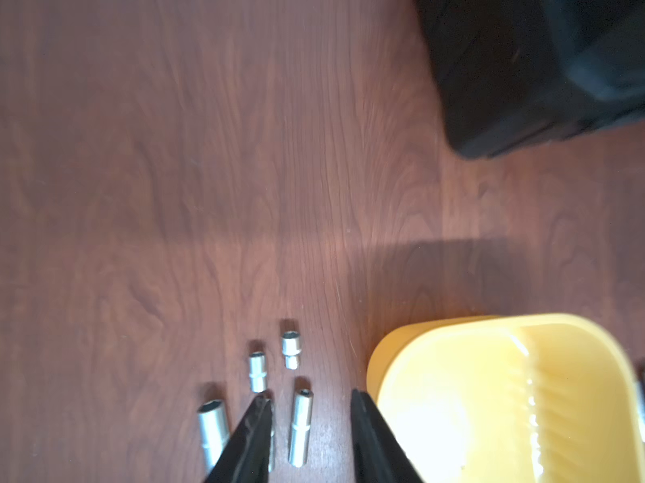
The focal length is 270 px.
Should the TCP slide left or right to align with the small socket seen at (291, 337)? Tell me briefly.
=> The small socket seen at (291, 337)? left.
What's the distance from the claw tips to the slim socket seen at (304, 398) (cm)? Tell me briefly.
=> Around 12.7 cm to the slim socket seen at (304, 398).
Is the small socket seen at (291, 337) beyond where the jaws end up after a 5 cm advance along their pointing direction? Write 1 for yes and 0 for no.
=> 1
